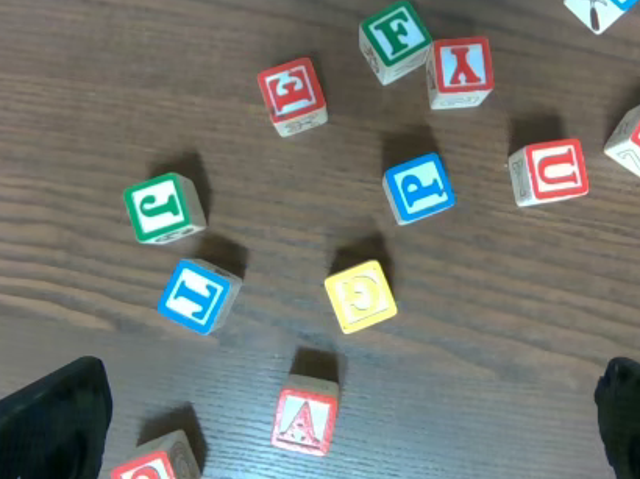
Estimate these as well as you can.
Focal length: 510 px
The straight-line distance between the gripper tips and the green-lettered cube at pixel (163,198) is 20.0 centimetres.
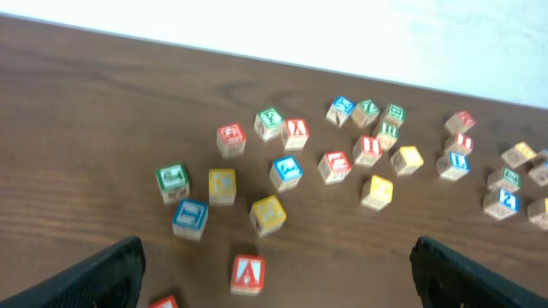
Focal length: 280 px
The straight-line distance between the gripper tips and the yellow cube at pixel (378,189) is 29.9 centimetres.
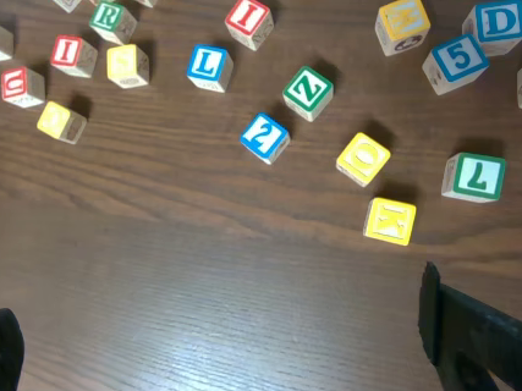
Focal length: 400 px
The straight-line distance between the gripper tips and the yellow cube at pixel (389,222) is 24.0 centimetres.
